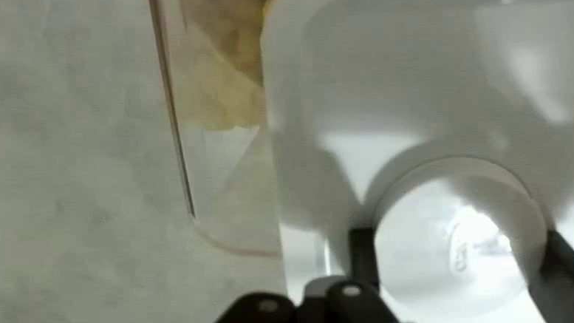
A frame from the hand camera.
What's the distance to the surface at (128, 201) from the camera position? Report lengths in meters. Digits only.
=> 0.457
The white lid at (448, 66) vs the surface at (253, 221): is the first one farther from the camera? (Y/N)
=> N
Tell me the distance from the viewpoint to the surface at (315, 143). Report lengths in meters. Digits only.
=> 0.149
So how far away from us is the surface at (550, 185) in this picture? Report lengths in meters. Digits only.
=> 0.147
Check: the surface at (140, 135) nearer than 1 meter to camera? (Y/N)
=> Y
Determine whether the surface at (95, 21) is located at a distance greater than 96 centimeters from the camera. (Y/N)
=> N
